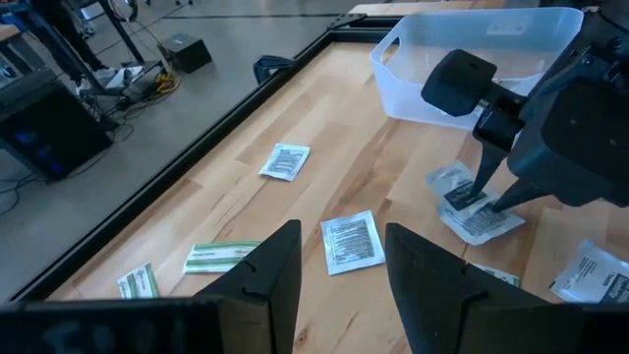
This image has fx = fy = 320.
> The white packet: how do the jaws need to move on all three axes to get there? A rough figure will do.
Right 21 millimetres / down 99 millimetres / forward 165 millimetres.
